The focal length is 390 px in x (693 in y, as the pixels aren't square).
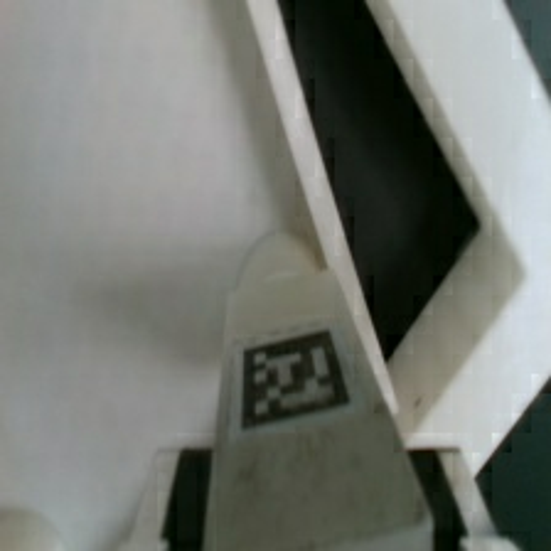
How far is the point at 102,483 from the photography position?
0.158m

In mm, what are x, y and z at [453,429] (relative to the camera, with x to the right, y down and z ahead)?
(56, 29, 126)

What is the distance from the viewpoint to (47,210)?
138 millimetres

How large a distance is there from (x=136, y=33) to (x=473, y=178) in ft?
0.352

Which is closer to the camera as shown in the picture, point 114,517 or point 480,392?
point 480,392

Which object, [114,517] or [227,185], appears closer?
[227,185]

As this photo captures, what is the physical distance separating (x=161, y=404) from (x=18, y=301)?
56 millimetres

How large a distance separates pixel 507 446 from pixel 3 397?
196 millimetres

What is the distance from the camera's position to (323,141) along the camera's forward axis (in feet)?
0.429

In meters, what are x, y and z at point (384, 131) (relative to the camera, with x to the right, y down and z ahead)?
(0.035, -0.026, 0.130)

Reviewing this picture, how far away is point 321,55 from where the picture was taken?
0.412ft

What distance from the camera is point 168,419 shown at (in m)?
0.150

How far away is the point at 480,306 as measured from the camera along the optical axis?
12.4 centimetres

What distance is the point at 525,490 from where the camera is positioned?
15.4 cm

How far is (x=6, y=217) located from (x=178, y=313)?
2.50 inches

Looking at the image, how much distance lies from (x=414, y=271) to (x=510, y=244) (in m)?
0.030

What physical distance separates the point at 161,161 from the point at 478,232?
10.9 cm

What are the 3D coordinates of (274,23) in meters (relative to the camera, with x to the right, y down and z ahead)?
(-0.002, -0.042, 0.116)

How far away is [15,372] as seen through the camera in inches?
5.87

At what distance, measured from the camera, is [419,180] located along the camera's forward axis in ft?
0.434

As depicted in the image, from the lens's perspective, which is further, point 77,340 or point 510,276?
point 77,340
